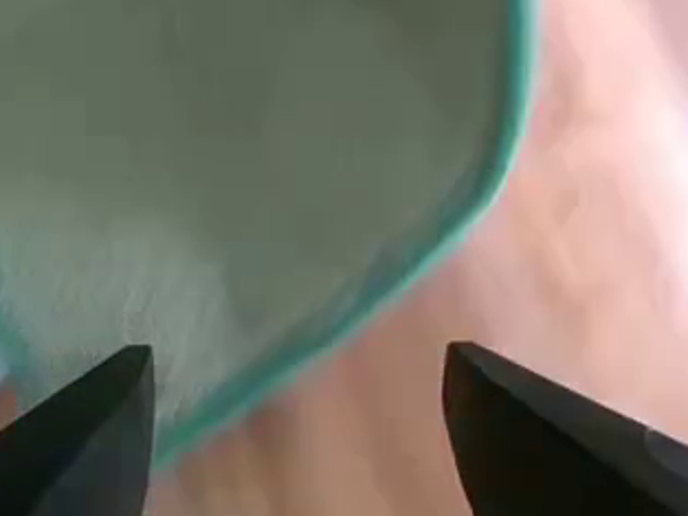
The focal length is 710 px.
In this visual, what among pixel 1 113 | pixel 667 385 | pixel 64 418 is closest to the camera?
pixel 64 418

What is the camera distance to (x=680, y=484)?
69mm

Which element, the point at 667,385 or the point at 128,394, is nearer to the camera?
the point at 128,394

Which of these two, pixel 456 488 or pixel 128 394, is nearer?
pixel 128 394

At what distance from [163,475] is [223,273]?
0.036 m

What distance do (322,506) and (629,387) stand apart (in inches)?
2.53

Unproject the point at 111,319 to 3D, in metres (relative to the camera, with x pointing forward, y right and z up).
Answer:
(0.118, -0.040, -0.011)

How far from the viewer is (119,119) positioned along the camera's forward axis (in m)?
0.124

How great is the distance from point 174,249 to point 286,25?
48mm

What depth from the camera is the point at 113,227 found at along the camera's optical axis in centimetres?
12.1

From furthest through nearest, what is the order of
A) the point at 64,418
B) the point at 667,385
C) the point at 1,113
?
the point at 667,385
the point at 1,113
the point at 64,418

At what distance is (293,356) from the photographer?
0.127m

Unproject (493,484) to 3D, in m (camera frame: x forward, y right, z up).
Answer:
(0.093, 0.018, -0.028)

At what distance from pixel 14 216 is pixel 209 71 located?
44mm

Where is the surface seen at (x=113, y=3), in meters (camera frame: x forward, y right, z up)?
(0.126, -0.043, 0.047)

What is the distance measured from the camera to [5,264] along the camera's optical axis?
0.114 m

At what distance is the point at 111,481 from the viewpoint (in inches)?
3.05

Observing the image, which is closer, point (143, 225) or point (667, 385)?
point (143, 225)

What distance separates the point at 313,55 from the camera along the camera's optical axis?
135 mm

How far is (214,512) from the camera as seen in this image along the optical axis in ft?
0.390

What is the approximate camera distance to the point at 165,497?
0.117m

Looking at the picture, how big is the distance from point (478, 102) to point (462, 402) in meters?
0.066

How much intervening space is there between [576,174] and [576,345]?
3.4 centimetres
